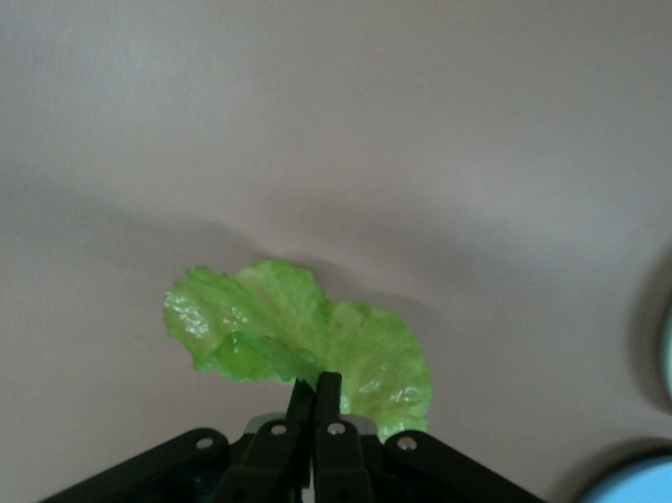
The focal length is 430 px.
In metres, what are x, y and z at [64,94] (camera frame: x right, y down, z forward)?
(-0.163, -0.094, 0.257)

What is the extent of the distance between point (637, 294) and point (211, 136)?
34.3cm

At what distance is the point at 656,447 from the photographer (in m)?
0.374

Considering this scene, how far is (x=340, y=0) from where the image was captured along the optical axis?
0.260 m

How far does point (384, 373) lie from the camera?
6.53 inches

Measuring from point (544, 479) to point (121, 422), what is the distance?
35.4 centimetres

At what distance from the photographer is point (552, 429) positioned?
35.7 cm

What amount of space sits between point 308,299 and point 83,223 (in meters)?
0.180

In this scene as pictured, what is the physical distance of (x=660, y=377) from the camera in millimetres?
356

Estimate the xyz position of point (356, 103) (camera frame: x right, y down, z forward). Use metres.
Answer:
(0.014, -0.096, 0.276)

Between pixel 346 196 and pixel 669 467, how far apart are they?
37.2cm

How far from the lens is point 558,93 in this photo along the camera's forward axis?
0.288 metres

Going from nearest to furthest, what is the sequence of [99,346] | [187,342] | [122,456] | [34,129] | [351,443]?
[351,443] → [187,342] → [34,129] → [99,346] → [122,456]

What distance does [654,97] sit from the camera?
296mm

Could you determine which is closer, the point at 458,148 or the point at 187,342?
the point at 187,342

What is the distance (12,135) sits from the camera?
259 millimetres

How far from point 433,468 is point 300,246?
208 millimetres

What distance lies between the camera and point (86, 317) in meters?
0.291

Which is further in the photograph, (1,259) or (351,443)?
(1,259)

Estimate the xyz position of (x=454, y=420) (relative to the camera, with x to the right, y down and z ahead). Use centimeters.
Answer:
(9.7, 13.7, 34.4)

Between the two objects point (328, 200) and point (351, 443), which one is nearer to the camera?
point (351, 443)

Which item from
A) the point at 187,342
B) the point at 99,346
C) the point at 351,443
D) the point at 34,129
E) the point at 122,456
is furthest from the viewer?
the point at 122,456

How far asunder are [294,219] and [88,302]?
0.150 meters
